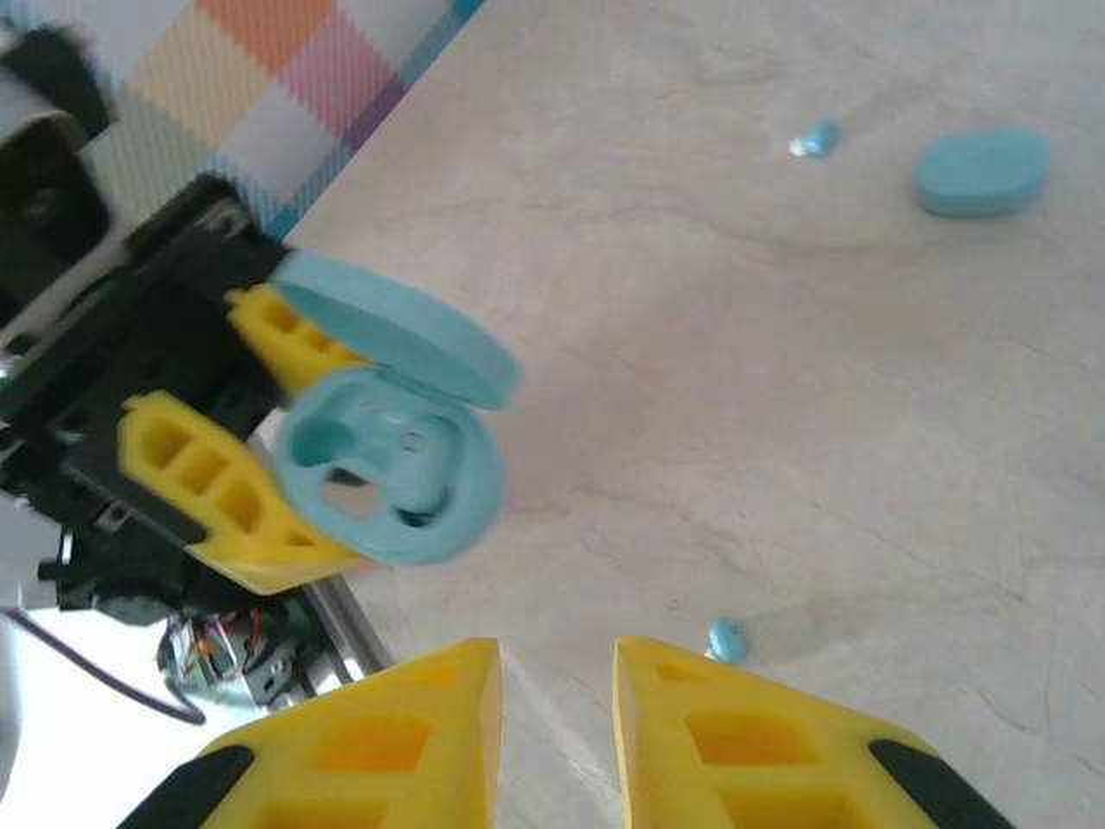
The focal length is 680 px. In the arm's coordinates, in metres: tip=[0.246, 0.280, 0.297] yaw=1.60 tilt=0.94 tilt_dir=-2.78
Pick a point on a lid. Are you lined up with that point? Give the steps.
Lid: at (392, 323)
Spot straight below the gripper: (797, 695)
Offset right in the image: about -0.034 m
Offset up in the image: about 0.065 m
Image right, in the arm's axes = (cos(yaw), sin(yaw)) = (cos(1.60), sin(1.60)) = (-0.029, 1.000)
Image up, in the arm's axes = (-sin(yaw), cos(yaw)) = (-1.000, -0.029)
Move = offset right * image right + offset up * image up = -0.034 * (-0.029, 1.000) + 0.065 * (-1.000, -0.029) = (-0.064, -0.036) m
Goal = tip + move = (0.246, 0.280) + (-0.064, -0.036) = (0.182, 0.244) m
Distance to move = sqrt((-0.064)^2 + (-0.036)^2) = 0.073 m
Lined up (within 0.02 m)? 0.073 >= 0.02, so no
